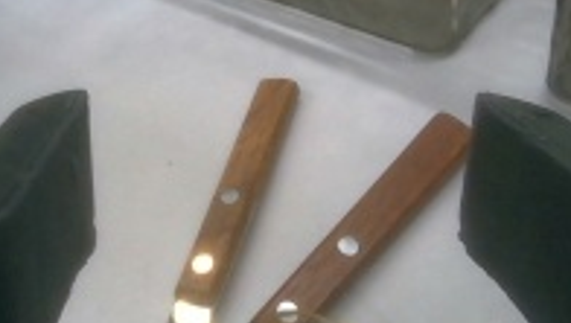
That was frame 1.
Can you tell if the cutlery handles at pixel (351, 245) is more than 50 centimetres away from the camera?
no
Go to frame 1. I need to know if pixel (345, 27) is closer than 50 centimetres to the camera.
yes
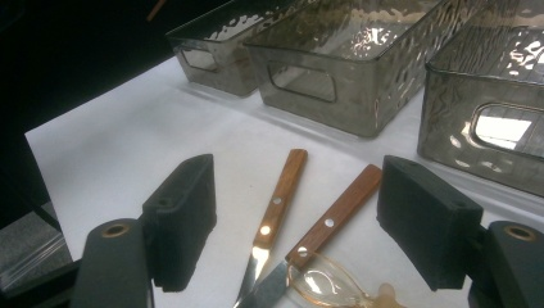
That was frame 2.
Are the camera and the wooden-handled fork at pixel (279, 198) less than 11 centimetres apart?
no
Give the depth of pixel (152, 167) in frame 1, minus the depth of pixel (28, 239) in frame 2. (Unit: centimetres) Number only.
-97
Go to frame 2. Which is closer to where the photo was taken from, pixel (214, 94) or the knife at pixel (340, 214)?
knife at pixel (340, 214)
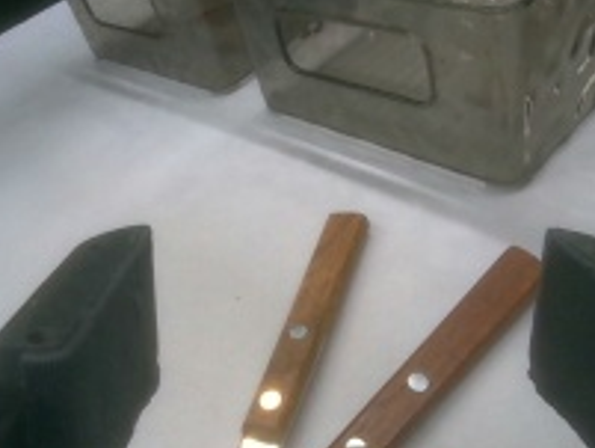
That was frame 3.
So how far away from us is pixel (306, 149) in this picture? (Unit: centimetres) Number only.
31
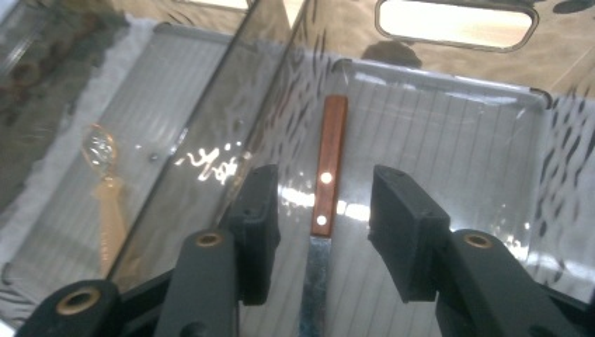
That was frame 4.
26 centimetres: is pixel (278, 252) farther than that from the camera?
no
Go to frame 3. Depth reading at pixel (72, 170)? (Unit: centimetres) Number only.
35
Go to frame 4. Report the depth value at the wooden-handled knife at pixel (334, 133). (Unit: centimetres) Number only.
21
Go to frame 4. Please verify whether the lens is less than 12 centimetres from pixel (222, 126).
no
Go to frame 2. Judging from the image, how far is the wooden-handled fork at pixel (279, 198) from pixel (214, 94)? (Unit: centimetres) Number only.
23
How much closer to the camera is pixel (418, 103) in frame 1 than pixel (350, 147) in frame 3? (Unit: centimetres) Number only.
6
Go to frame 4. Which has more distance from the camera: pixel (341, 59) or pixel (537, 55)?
pixel (341, 59)
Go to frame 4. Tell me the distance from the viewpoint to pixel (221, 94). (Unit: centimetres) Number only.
17
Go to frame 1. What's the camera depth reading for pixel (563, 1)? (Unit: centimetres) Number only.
20
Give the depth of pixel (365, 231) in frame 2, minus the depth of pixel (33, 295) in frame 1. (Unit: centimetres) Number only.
11
